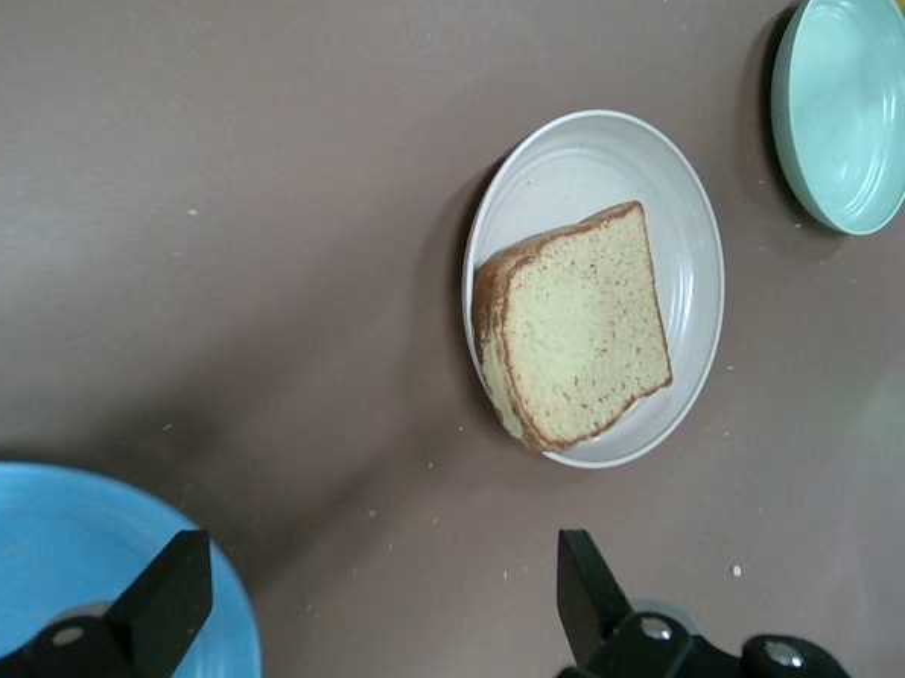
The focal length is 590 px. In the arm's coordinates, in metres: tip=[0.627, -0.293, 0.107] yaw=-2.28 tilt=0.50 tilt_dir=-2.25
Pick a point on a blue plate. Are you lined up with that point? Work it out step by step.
Blue plate: at (34, 541)
Going straight down, the gripper lands at: (277, 444)
Gap right in the picture ≈ -0.093 m
Gap up in the picture ≈ -0.019 m
Picture right, in the arm's axes = (cos(yaw), sin(yaw)) = (cos(-2.28), sin(-2.28)) = (-0.651, -0.759)
Picture up, in the arm's axes = (-sin(yaw), cos(yaw)) = (0.759, -0.651)
Move = gap right * picture right + gap up * picture up = -0.093 * (-0.651, -0.759) + (-0.019) * (0.759, -0.651) = (0.046, 0.083) m
Target = tip + move = (0.627, -0.293) + (0.046, 0.083) = (0.673, -0.210) m
Distance to move = sqrt(0.046^2 + 0.083^2) = 0.095 m
Lined up (within 0.02 m)? 0.095 >= 0.02, so no
